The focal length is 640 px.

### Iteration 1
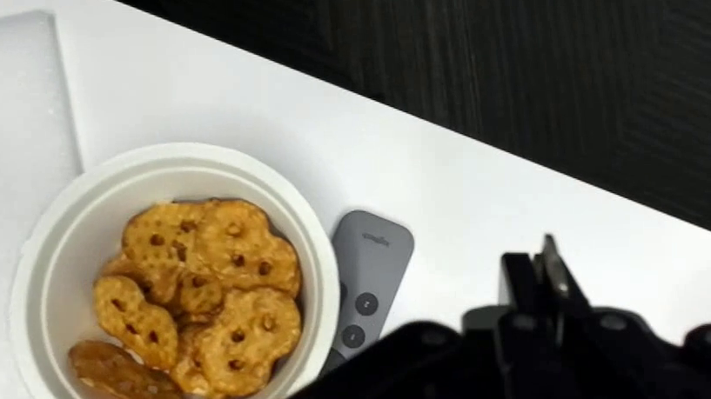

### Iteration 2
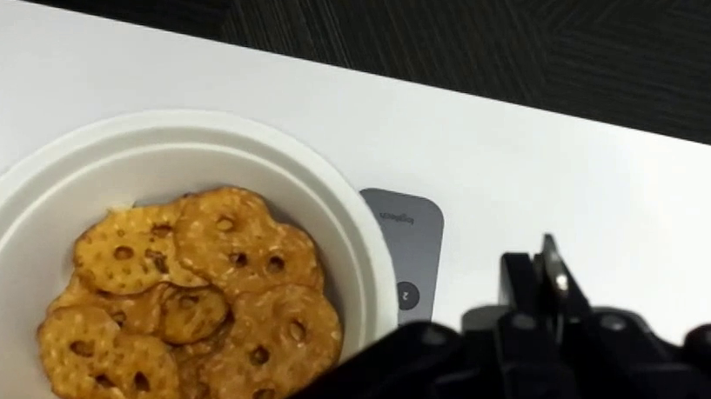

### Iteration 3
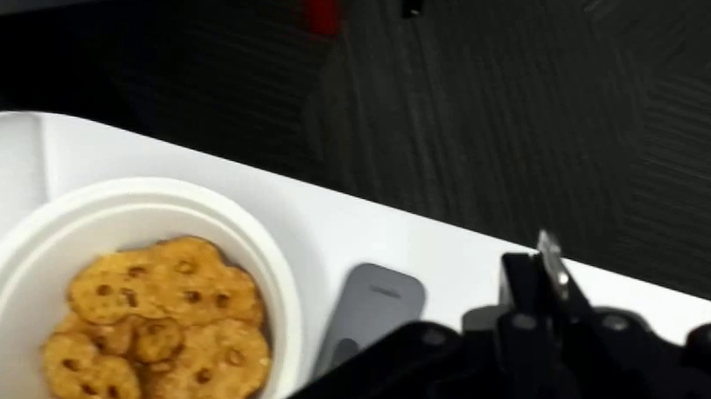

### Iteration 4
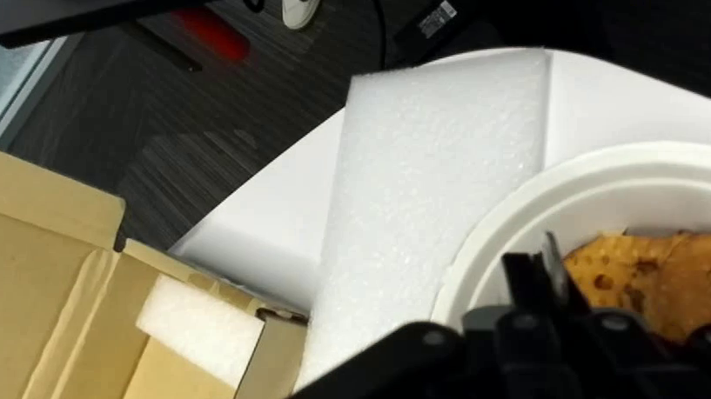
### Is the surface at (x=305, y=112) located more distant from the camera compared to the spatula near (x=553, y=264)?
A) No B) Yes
B) Yes

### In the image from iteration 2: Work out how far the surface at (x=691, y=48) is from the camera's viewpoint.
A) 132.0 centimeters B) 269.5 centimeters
A) 132.0 centimeters

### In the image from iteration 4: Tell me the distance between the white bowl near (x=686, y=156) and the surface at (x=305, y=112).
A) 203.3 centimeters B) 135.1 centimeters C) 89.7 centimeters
B) 135.1 centimeters

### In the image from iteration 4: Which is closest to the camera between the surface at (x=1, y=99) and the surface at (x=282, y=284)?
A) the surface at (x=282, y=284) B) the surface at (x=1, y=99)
A) the surface at (x=282, y=284)

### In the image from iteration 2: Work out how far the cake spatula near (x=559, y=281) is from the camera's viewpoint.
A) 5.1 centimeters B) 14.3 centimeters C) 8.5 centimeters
B) 14.3 centimeters

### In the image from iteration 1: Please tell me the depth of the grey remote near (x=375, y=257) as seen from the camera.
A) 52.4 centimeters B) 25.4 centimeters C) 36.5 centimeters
C) 36.5 centimeters

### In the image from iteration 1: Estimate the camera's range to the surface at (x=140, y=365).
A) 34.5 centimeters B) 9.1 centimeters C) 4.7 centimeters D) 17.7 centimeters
A) 34.5 centimeters

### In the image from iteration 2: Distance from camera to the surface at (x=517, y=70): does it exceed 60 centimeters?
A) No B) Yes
B) Yes

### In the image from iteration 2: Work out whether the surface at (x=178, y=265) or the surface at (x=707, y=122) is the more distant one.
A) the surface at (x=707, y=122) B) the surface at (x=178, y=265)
A) the surface at (x=707, y=122)

